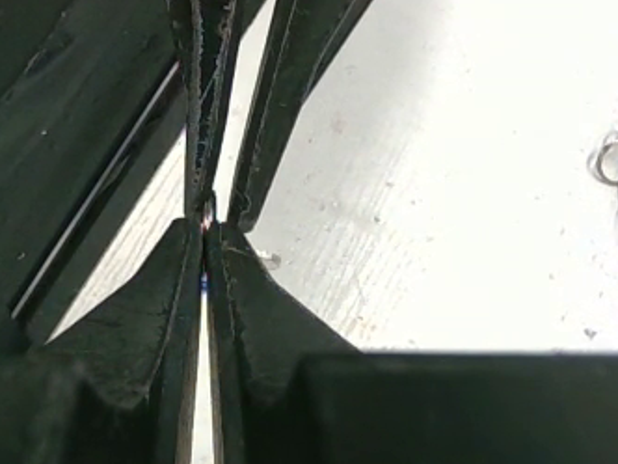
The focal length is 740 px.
Which is farther away in this picture, pixel <322, 90> or pixel <283, 136>? -> Pixel <322, 90>, it's more distant.
Kindly provide the distance between pixel <546, 300> and pixel <555, 276>. -> It comes to 1.3cm.
How far from the camera would you say pixel <268, 265> is? -> 36.1cm.
